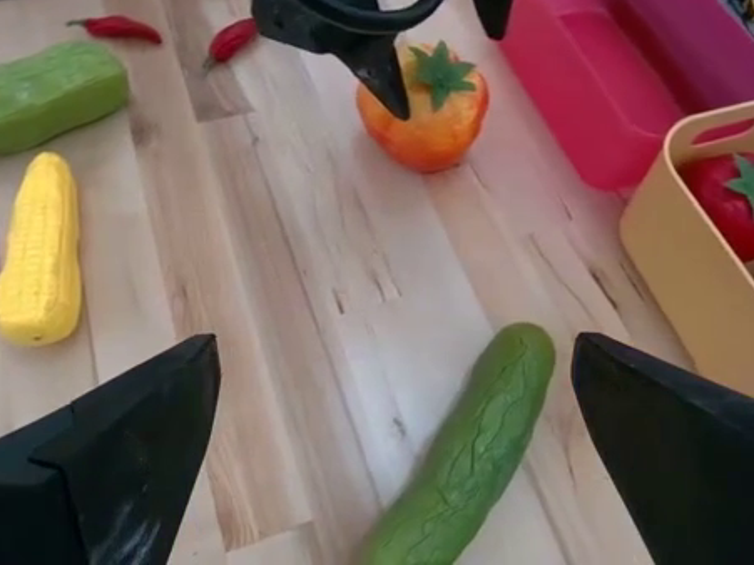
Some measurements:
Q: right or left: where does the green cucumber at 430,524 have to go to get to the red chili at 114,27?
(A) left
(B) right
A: (A)
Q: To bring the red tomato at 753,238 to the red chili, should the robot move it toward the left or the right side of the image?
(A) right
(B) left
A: (B)
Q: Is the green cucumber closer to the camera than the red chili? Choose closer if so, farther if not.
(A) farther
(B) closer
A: (B)
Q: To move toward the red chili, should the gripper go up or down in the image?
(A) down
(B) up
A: (B)
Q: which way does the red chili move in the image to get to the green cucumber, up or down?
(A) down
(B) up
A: (A)
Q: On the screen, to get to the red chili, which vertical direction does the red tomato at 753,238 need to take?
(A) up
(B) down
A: (A)
